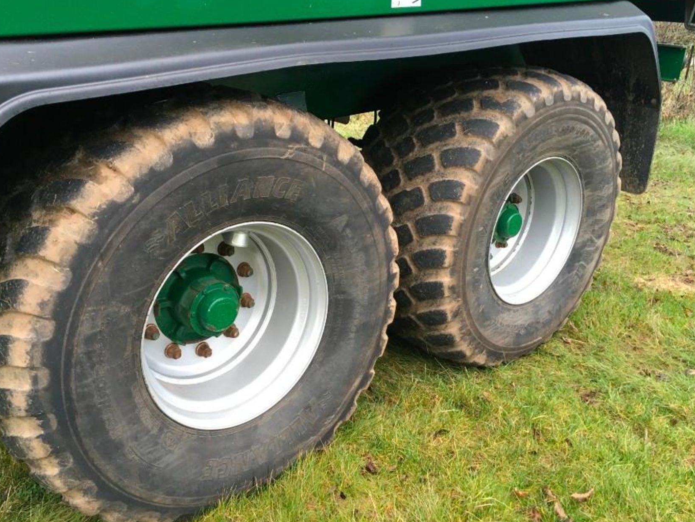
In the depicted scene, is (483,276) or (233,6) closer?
(233,6)

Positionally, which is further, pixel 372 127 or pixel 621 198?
pixel 621 198

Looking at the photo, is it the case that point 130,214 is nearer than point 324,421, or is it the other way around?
point 130,214

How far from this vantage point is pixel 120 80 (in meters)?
1.53

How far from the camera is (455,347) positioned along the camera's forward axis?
284cm

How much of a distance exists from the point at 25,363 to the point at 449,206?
149cm

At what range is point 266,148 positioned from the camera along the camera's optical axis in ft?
6.21

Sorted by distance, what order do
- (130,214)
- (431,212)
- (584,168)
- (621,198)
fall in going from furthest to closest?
(621,198)
(584,168)
(431,212)
(130,214)

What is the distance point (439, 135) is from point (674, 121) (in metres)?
6.33

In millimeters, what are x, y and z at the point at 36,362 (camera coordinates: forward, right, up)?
(1645, -710, -231)

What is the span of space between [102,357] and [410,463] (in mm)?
1189

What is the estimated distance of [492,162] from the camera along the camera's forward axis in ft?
8.43

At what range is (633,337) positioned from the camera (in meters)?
3.48

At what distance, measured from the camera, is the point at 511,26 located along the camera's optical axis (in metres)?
2.33

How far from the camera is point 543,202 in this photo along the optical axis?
3315 mm

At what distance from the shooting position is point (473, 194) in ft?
8.37

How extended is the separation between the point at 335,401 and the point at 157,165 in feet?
3.54

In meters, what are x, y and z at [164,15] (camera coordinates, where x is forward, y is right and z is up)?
(1.61, -0.41, 0.55)

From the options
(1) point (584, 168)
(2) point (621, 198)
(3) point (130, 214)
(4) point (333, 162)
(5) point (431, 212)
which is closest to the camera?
(3) point (130, 214)

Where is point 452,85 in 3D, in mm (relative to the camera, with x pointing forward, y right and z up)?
(2764, 401, 671)

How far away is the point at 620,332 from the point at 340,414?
5.58ft

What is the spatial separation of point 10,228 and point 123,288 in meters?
0.29

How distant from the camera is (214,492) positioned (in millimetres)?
2162
